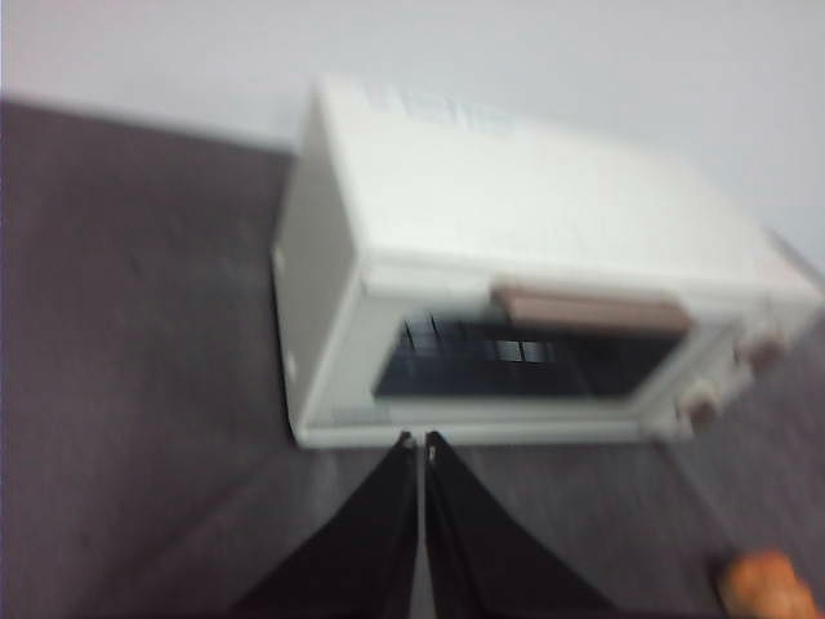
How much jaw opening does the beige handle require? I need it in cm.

1.9cm.

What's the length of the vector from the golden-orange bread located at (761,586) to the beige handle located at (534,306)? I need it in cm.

29.7cm.

